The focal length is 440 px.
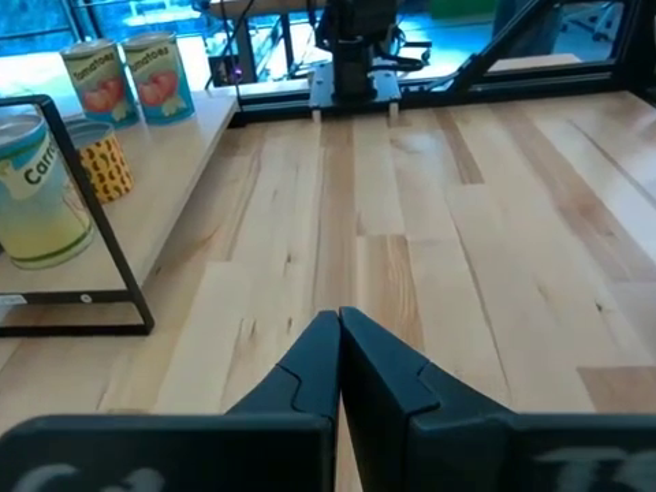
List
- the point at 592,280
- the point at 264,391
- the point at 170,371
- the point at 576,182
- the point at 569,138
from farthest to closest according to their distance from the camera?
1. the point at 569,138
2. the point at 576,182
3. the point at 592,280
4. the point at 170,371
5. the point at 264,391

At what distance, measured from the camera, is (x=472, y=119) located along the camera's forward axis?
597 millimetres

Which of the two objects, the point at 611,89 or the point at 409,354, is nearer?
the point at 409,354

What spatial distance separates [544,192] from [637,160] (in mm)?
121

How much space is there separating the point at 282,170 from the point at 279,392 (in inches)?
18.79

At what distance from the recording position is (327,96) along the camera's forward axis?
0.64 metres

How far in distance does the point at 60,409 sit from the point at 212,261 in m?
0.17

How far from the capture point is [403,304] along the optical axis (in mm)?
338

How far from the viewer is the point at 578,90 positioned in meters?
0.63

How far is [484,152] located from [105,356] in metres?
0.44

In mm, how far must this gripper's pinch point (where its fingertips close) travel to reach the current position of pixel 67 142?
211

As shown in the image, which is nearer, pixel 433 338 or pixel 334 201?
pixel 433 338

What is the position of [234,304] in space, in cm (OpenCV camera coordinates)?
(-7.5, 4.7, 35.0)

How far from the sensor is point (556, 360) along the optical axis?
0.29 m

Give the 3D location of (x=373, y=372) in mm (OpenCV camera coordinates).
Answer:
(7, 21, 73)

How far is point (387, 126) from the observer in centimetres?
60.4

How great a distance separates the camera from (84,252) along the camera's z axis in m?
0.34

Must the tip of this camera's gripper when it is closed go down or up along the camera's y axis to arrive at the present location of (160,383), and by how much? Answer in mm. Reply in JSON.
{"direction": "down", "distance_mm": 74}

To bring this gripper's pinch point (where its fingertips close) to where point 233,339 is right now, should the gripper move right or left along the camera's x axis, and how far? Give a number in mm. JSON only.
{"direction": "left", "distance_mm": 72}

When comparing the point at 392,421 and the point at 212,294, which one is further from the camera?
the point at 212,294

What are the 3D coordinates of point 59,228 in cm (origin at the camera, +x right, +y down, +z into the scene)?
(-20.6, -1.3, 32.3)

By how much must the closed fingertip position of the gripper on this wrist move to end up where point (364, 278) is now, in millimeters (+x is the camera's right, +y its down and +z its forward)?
(27, 6, 254)

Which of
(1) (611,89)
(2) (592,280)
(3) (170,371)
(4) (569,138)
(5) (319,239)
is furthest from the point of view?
(1) (611,89)

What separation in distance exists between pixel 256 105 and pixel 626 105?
0.49 meters

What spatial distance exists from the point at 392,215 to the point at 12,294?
0.33 m

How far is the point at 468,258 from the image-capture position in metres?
0.37

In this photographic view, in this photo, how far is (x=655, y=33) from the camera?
0.57 m
